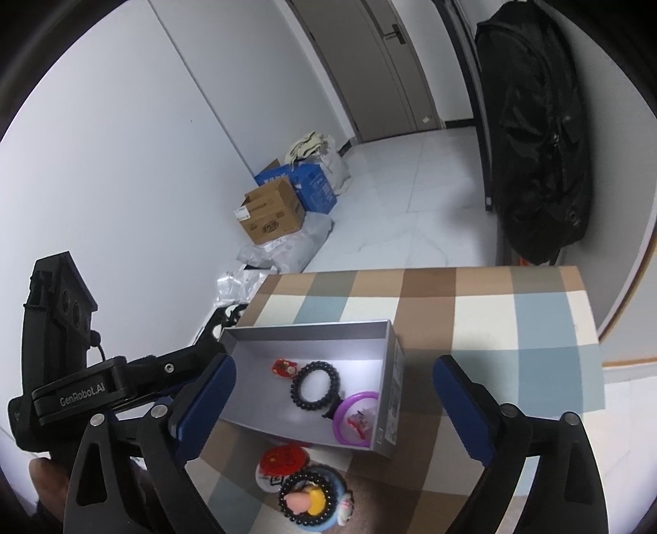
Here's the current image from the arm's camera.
### width check, the box seen at (270, 212) vs 20 centimetres: is it wider
Return a boolean.
True

